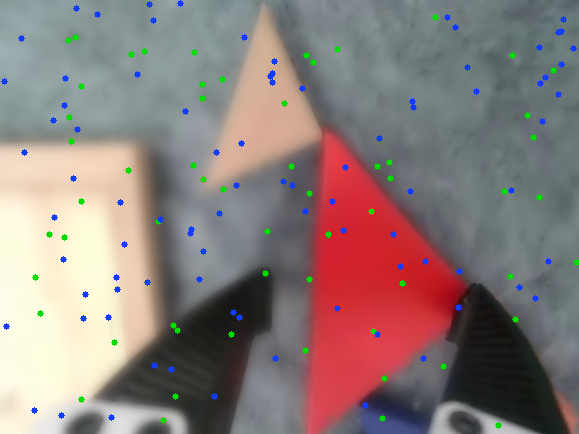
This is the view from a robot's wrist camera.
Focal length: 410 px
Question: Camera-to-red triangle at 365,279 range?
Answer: 4.6 inches

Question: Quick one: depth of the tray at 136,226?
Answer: 4.5 inches

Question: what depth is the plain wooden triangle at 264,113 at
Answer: 4.3 inches

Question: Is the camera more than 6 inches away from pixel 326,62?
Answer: no

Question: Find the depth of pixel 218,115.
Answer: 4.5 inches

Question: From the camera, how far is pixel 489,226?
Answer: 4.7 inches

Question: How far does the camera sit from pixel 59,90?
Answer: 4.4 inches

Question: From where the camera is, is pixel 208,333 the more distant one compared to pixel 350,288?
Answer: no

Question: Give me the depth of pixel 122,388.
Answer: 3.1 inches

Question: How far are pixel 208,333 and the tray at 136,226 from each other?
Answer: 1.5 inches

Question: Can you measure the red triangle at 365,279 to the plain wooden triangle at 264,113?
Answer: 2.1 inches

